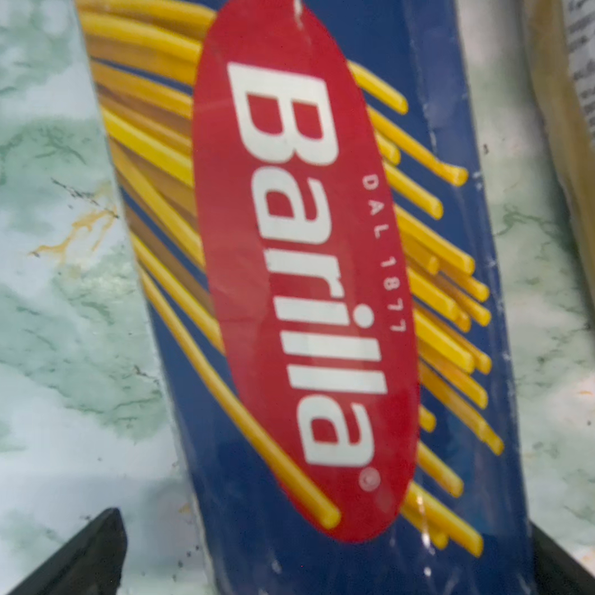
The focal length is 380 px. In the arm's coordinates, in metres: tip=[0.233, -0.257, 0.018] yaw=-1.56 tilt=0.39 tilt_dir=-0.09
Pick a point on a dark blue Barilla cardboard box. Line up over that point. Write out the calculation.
Dark blue Barilla cardboard box: at (304, 279)
Spot straight below the gripper: (303, 529)
Offset right in the image ~ 0.000 m
Offset up in the image ~ 0.058 m
Image right, in the arm's axes = (cos(yaw), sin(yaw)) = (cos(-1.56), sin(-1.56)) = (0.011, -1.000)
Image up, in the arm's axes = (-sin(yaw), cos(yaw)) = (1.000, 0.011)
Move = offset right * image right + offset up * image up = 0.000 * (0.011, -1.000) + 0.058 * (1.000, 0.011) = (0.058, 0.001) m
New position = tip + move = (0.233, -0.257) + (0.058, 0.001) = (0.291, -0.256) m
Length of the move = sqrt(0.058**2 + 0.001**2) = 0.058 m
Lined up already (within 0.02 m)? 0.058 >= 0.02, so no
